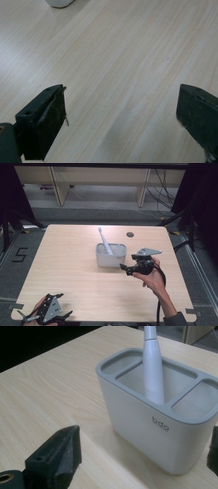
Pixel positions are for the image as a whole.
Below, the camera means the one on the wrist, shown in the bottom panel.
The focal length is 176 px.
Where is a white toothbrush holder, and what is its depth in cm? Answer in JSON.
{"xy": [161, 421], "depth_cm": 16.7}
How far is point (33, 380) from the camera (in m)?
0.42
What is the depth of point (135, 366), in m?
0.22
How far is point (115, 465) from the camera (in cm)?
25.4
